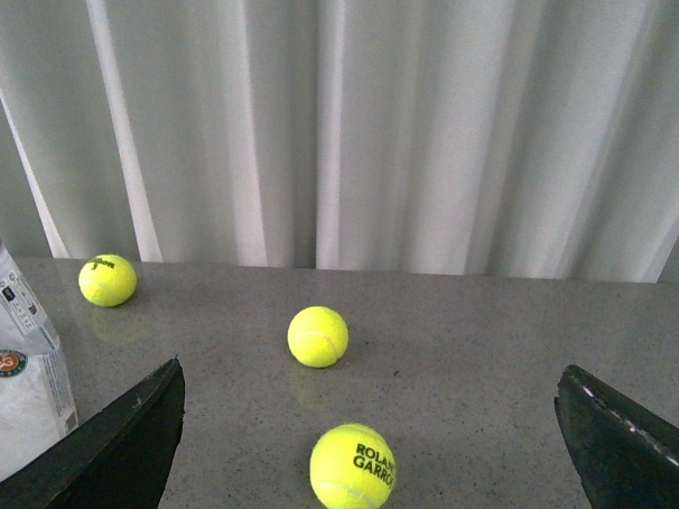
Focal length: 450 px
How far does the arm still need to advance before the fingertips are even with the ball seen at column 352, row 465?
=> The ball seen at column 352, row 465: 14.2 centimeters.
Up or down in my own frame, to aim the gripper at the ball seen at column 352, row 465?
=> Move down.
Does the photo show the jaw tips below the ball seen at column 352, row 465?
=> No.
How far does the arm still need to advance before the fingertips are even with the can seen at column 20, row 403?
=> The can seen at column 20, row 403: 15.3 centimeters.
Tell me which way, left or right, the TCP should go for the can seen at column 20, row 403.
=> For the can seen at column 20, row 403, it's left.
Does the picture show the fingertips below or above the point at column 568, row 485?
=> The fingertips appear above the point at column 568, row 485 in the picture.
